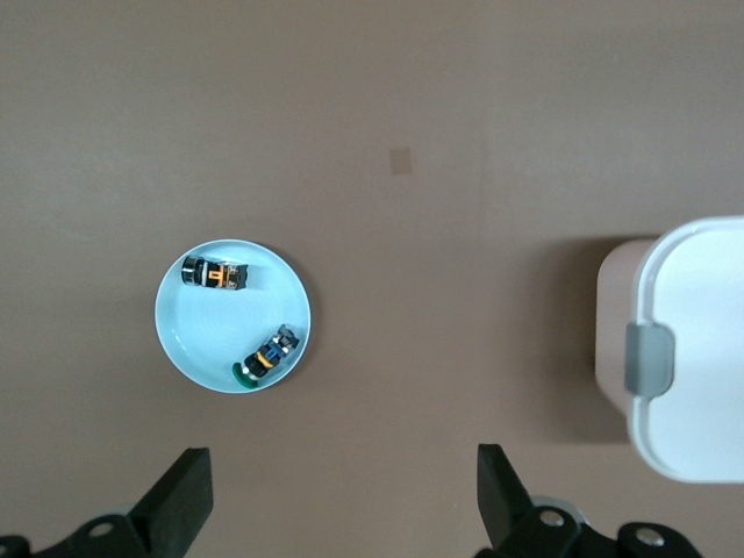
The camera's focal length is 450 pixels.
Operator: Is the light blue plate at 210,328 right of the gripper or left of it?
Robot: left
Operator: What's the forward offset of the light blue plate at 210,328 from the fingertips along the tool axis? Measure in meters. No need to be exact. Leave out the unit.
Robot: 0.39
